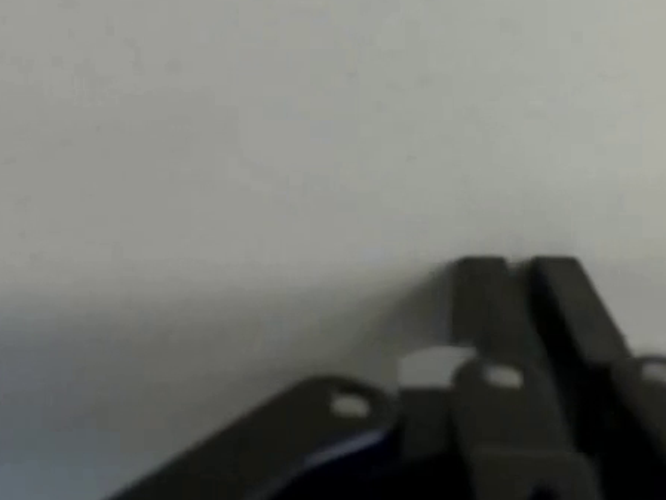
Could you estimate how far the surface at 0,218 is from the camera (inches)? A rough figure will do. Say it as you would aloud. Answer: six inches
For this image, determine the depth of the surface at 303,211. Measure in inches. A rough figure will do. Say it as you would aloud. Answer: six inches
In the actual world, the surface at 0,218 is how far from the surface at 350,362 (inches)? A rough figure will do. Say it as you would aloud. Answer: two inches
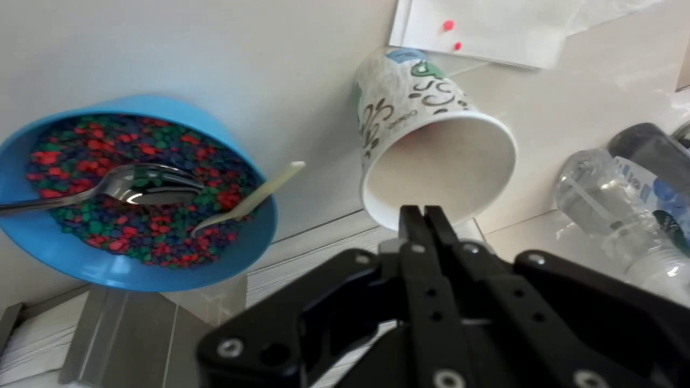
Could you estimate how far the surface at 41,314 is from the camera (inches)? A rough figure will do. Say it as you would aloud. Answer: sixteen inches
For this image, determine the depth of the surface at 265,88. Measure in inches. A rough figure will do. Say it as you would aloud. Answer: eleven inches
In the actual world, the surface at 411,188 is how far from the surface at 164,108 (inches)? A rough figure will do. Say it as you would aloud. Answer: six inches
